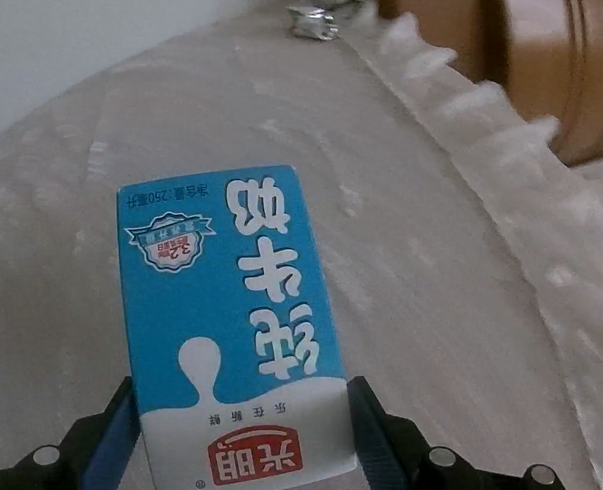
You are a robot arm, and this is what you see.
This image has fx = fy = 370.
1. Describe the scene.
A blue and white carton with Chinese lettering sits between two black gripper fingers above a pale, ruffled fabric surface. A small shiny silver object lies near the top edge, and part of a smooth brown object shows in the top right corner.
2. What's the depth of the milk carton at column 226, row 327 in this frame? Measure in centimetres. Format: JSON
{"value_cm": 10.4}
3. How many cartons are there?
Just one
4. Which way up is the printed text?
The printed text appears upside down.
